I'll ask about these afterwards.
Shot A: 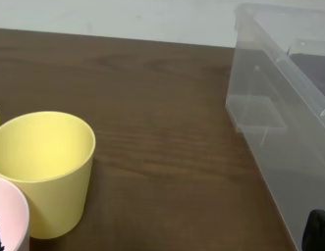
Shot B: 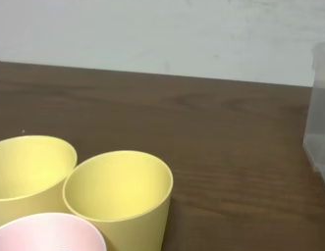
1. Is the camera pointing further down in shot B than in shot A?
no
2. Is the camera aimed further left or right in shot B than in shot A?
left
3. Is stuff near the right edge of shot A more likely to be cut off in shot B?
yes
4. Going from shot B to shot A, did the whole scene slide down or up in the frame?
up
